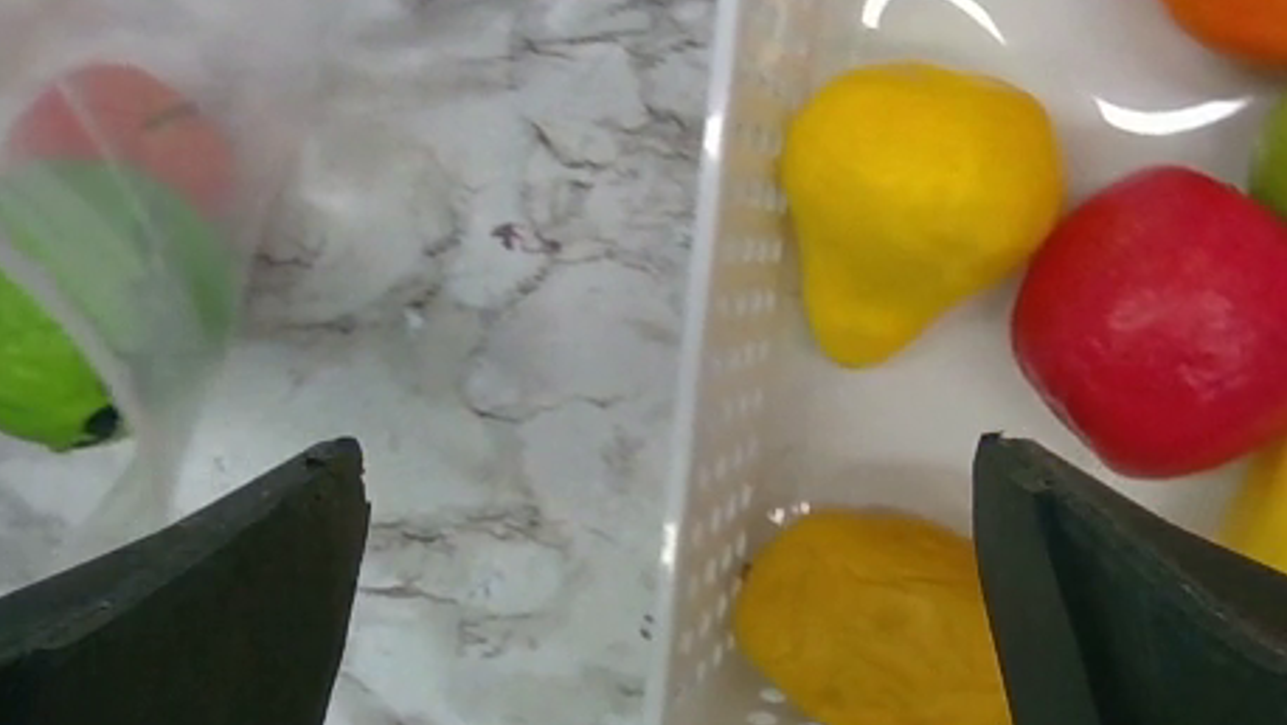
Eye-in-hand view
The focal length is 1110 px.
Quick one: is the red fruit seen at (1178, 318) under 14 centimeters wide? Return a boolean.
True
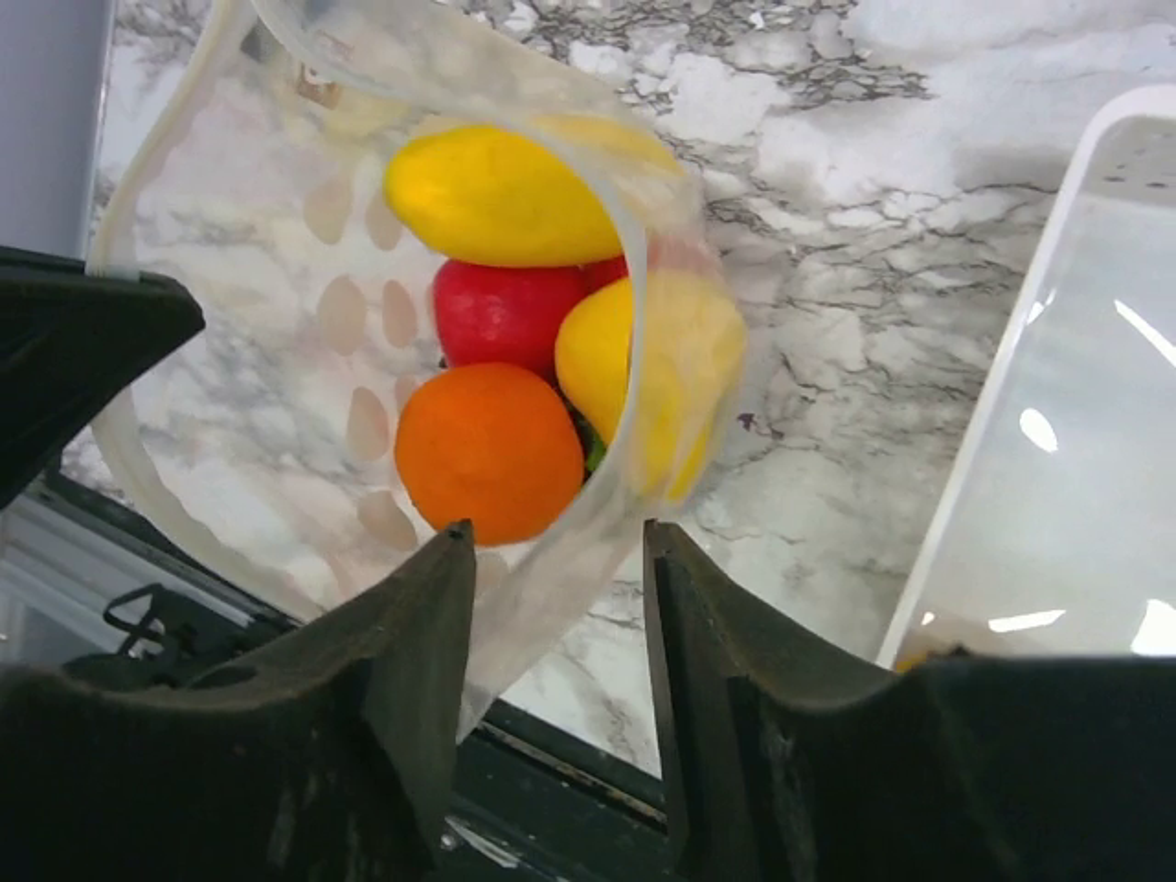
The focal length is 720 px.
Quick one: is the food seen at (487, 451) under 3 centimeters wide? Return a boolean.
False
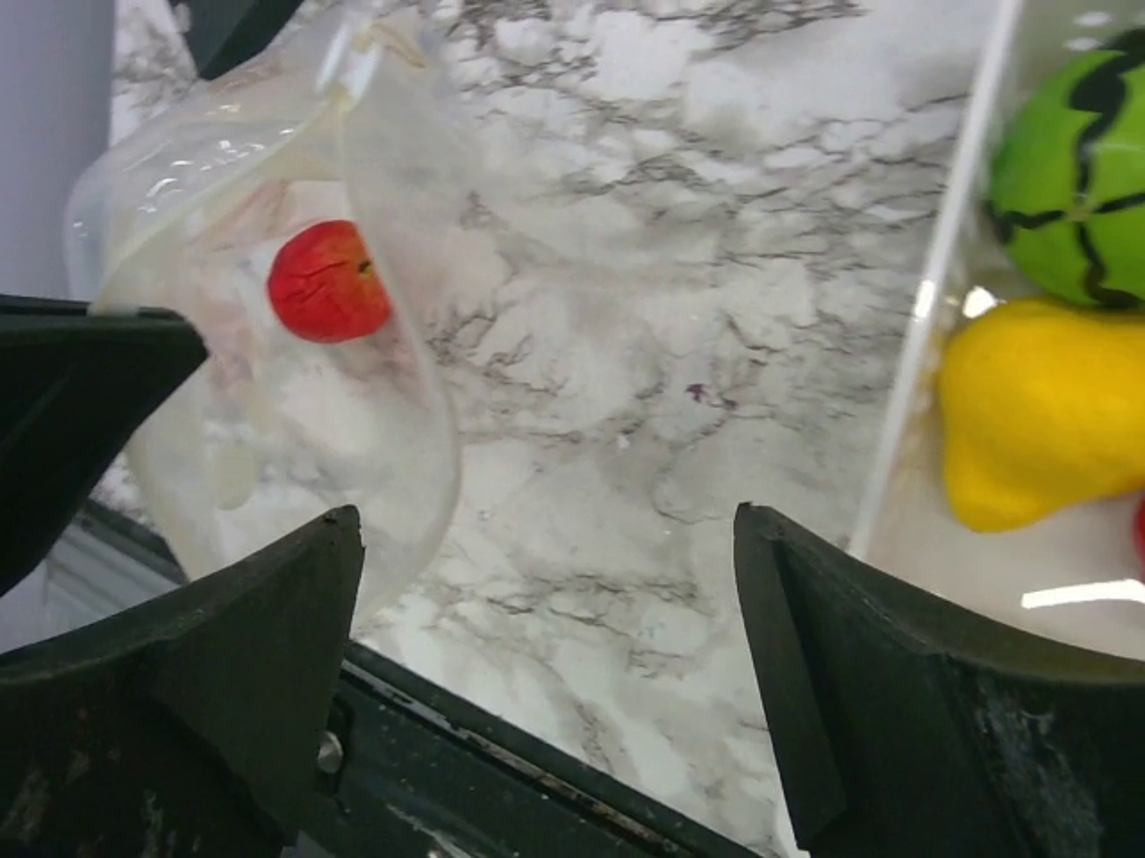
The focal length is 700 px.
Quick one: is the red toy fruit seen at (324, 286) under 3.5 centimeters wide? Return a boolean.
False
